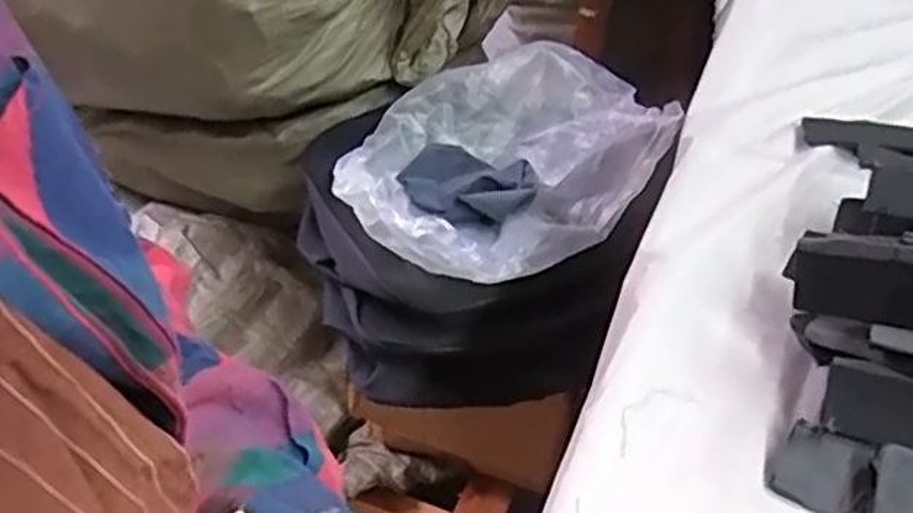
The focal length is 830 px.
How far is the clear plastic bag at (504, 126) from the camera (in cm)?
104.0
